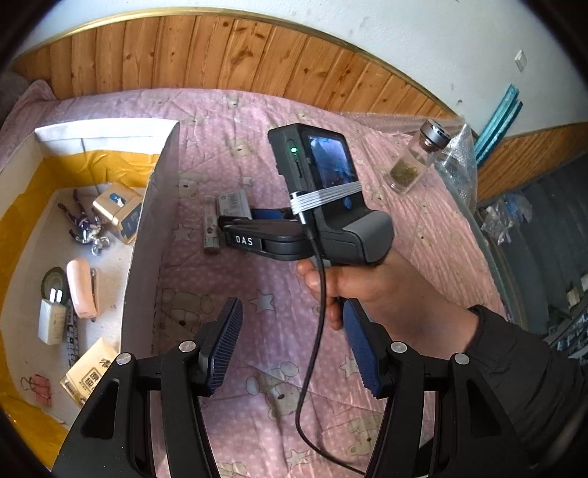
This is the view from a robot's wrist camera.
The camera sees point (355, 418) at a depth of 0.199 m.
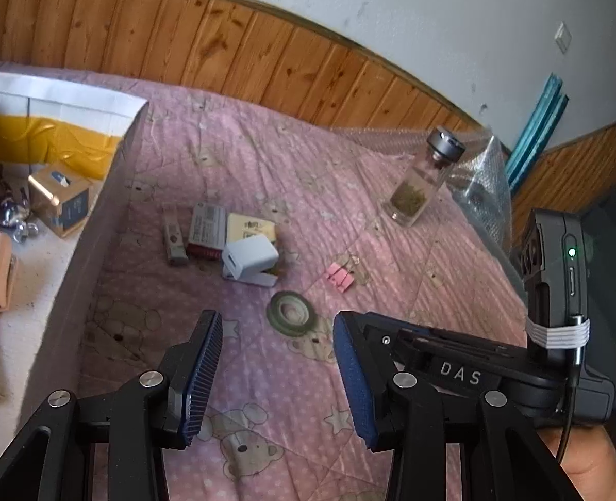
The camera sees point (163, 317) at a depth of 0.239 m.
